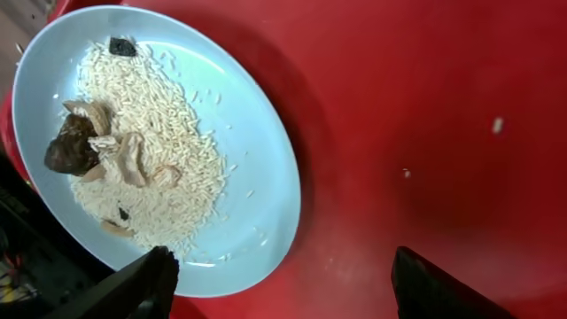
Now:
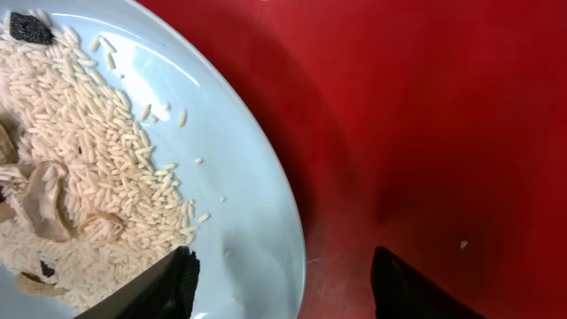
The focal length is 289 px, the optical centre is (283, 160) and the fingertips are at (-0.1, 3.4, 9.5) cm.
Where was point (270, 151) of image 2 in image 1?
[276, 116]
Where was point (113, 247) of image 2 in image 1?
[172, 191]
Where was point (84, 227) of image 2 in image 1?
[154, 176]
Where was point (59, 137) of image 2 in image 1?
[138, 116]
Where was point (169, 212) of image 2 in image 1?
[210, 164]
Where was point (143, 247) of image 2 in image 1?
[192, 190]
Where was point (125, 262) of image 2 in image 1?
[179, 203]
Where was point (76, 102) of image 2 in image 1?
[149, 92]
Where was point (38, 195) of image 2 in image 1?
[125, 155]
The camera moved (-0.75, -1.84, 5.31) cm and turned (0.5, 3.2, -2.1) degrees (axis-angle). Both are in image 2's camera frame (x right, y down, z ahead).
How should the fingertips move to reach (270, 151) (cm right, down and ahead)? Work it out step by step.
Same point in image 1: (276, 116)
Lens distortion: small
With the camera's turn undone = (276, 116) rotated by (-0.5, -3.2, 2.1) degrees = (261, 118)
Disparity in y = 118 - 151 = -33 px
Pixels from centre = 118 - 160 = -42 px
Depth = (focal length * move down - pixels from centre * move ahead) / disparity = (289 * (-1.84) - (-42) * 5.31) / (-33) = (-531.76 - (-223.02)) / (-33) = -308.74 / (-33) = 9.4 cm
Right of the camera = (x - centre x) * depth / focal length = (270 - 283) * 9.4 / 289 = -0.4 cm
Down from the camera = (y - centre y) * depth / focal length = (151 - 160) * 9.4 / 289 = -0.3 cm
Offset = (right, down, depth) - fingertips = (-0.4, -0.3, 9.4) - (-0.1, 3.4, 9.5) = (-0.3, -3.7, -0.1) cm
Between the fingers? no
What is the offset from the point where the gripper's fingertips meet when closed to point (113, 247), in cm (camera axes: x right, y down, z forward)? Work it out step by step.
Same point in image 1: (172, 191)
Lens distortion: small
With the camera's turn undone = (172, 191) rotated by (-0.5, -3.2, 2.1) degrees = (152, 190)
Disparity in y = 190 - 247 = -57 px
Pixels from centre = 190 - 160 = 30 px
Depth = (focal length * move down - pixels from centre * move ahead) / disparity = (289 * (-1.84) - 30 * 5.31) / (-57) = (-531.76 - 159.3) / (-57) = -691.06 / (-57) = 12.1 cm
Right of the camera = (x - centre x) * depth / focal length = (113 - 283) * 12.1 / 289 = -7.1 cm
Down from the camera = (y - centre y) * depth / focal length = (247 - 160) * 12.1 / 289 = 3.6 cm
Offset = (right, down, depth) - fingertips = (-7.1, 3.6, 12.1) - (-0.1, 3.4, 9.5) = (-7.0, 0.2, 2.6) cm
Between the fingers? no
